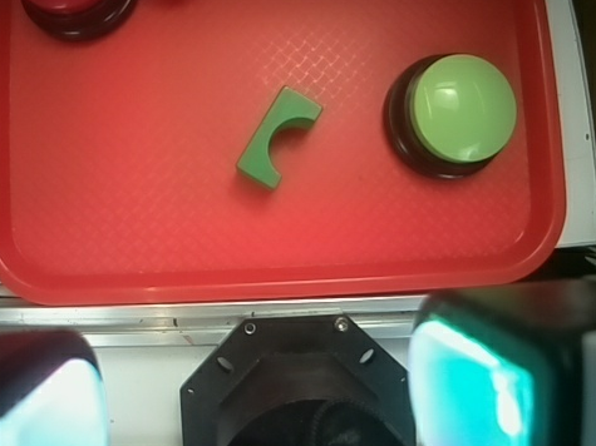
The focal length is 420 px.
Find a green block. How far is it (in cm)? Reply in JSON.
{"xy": [291, 109], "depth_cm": 25.7}
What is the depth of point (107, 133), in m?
0.276
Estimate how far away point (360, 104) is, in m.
0.283
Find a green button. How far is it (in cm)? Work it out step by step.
Pixel: (462, 97)
Edge pixels: (463, 55), (463, 162)
Size in pixels = 162 - 55 = 107 px
Real size ≈ 6.8 cm
Distance from the camera = focal length * real size / size in pixels = 420 * 6.8 / 107 = 26.7 cm
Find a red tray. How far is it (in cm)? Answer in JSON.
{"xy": [116, 199], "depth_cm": 27.5}
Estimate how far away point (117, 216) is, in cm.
27.4
